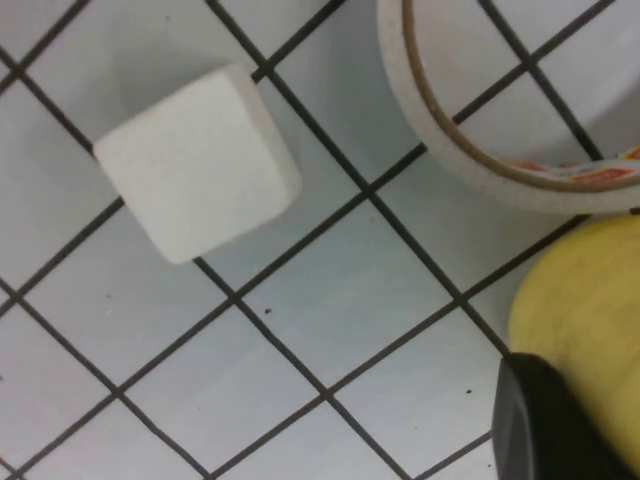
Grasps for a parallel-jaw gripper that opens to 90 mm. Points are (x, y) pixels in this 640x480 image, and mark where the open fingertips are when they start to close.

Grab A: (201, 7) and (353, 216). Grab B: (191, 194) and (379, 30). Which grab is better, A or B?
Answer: A

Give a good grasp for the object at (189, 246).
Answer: [[126, 212], [324, 96]]

